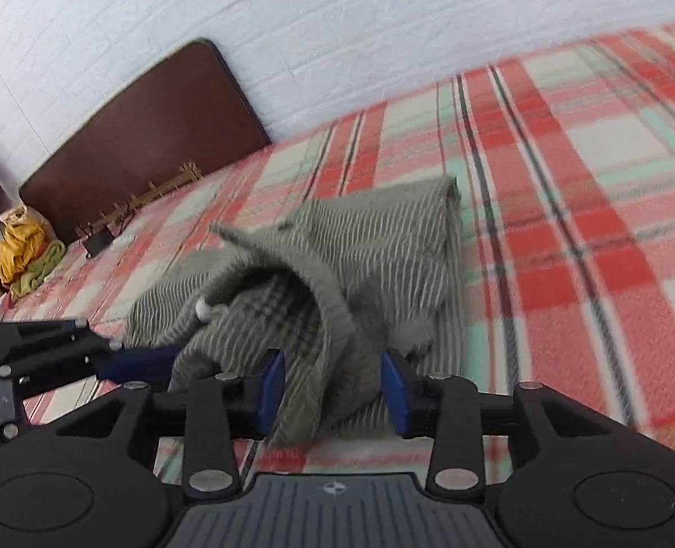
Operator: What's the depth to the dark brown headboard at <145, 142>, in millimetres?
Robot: roughly 783 millimetres
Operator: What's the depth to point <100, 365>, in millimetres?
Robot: roughly 184 millimetres
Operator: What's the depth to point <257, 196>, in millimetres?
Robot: roughly 564 millimetres
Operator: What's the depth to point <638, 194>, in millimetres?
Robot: roughly 235 millimetres
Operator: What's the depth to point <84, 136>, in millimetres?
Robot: roughly 801 millimetres
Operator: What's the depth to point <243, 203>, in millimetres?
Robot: roughly 570 millimetres
